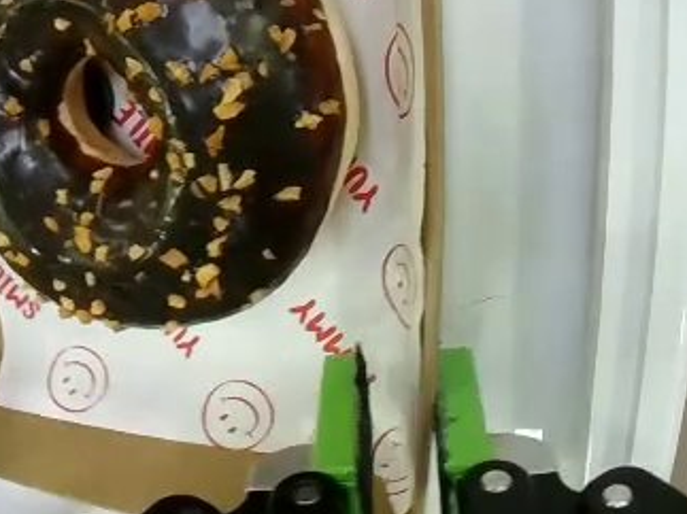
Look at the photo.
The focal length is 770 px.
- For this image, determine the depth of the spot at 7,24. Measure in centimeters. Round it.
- around 13 cm
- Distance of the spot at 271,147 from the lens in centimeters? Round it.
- around 13 cm
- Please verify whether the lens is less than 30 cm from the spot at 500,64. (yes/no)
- yes
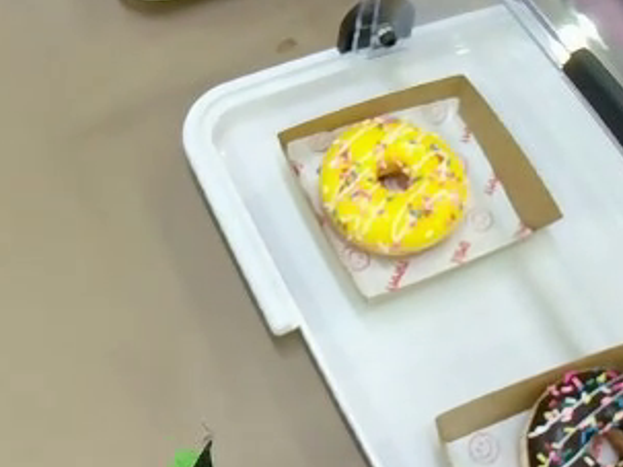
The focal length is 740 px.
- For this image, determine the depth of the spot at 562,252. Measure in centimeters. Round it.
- around 47 cm
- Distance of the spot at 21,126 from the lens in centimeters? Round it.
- around 51 cm
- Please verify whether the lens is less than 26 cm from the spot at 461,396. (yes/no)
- no
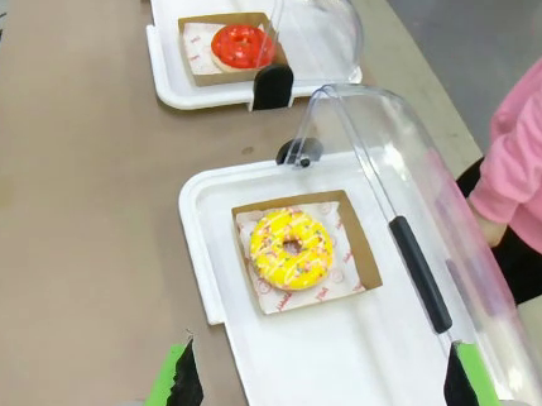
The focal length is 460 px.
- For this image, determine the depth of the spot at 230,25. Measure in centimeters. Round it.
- around 67 cm
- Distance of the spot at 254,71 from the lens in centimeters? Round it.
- around 64 cm
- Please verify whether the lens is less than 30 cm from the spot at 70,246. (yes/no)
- no
